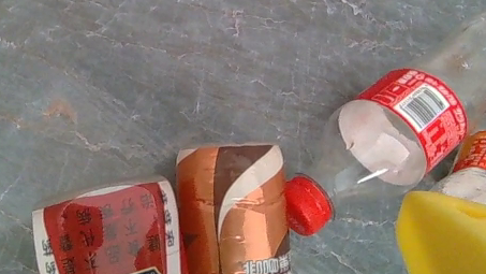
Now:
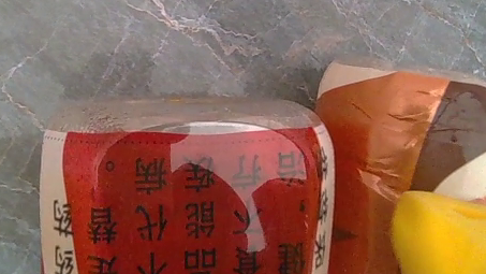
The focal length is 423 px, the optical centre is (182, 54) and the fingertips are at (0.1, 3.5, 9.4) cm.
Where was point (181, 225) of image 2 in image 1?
[101, 236]
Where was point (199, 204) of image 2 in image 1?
[107, 225]
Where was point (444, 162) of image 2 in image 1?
[224, 185]
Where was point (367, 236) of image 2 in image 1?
[203, 233]
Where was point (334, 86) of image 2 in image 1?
[179, 162]
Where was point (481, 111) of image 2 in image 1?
[235, 157]
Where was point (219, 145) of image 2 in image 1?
[112, 197]
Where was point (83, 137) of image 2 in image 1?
[51, 207]
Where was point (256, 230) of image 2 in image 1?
[136, 232]
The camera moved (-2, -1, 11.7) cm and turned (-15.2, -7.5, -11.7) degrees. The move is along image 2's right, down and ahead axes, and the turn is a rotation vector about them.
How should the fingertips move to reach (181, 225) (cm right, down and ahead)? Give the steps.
Match in image 1: (101, 236)
Lens distortion: small
With the camera's turn undone = (101, 236) rotated by (15.2, 7.5, 11.7) degrees = (140, 100)
Disparity in y = 100 - 225 = -125 px
Pixels from centre = 100 - 54 = 46 px
Depth = (focal length * move down - pixels from centre * move ahead) / disparity = (423 * (-1) - 46 * 11.7) / (-125) = (-423 - 538.2) / (-125) = -961.2 / (-125) = 7.7 cm
Right of the camera = (x - centre x) * depth / focal length = (181 - 182) * 7.7 / 423 = 0.0 cm
Down from the camera = (y - centre y) * depth / focal length = (225 - 54) * 7.7 / 423 = 3.1 cm
Offset = (right, down, depth) - fingertips = (0.0, 3.1, 7.7) - (0.1, 3.5, 9.4) = (-0.1, -0.4, -1.7) cm
Between the fingers? maybe
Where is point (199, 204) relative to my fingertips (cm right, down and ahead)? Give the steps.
Match in image 1: (107, 225)
Lens distortion: small
With the camera's turn undone = (107, 225) rotated by (15.2, 7.5, 11.7) degrees = (146, 92)
Disparity in y = 92 - 204 = -112 px
Pixels from centre = 92 - 54 = 38 px
Depth = (focal length * move down - pixels from centre * move ahead) / disparity = (423 * (-1) - 38 * 11.7) / (-112) = (-423 - 444.6) / (-112) = -867.6 / (-112) = 7.7 cm
Right of the camera = (x - centre x) * depth / focal length = (199 - 182) * 7.7 / 423 = 0.3 cm
Down from the camera = (y - centre y) * depth / focal length = (204 - 54) * 7.7 / 423 = 2.7 cm
Offset = (right, down, depth) - fingertips = (0.3, 2.7, 7.7) - (0.1, 3.5, 9.4) = (0.2, -0.8, -1.7) cm
Between the fingers? maybe
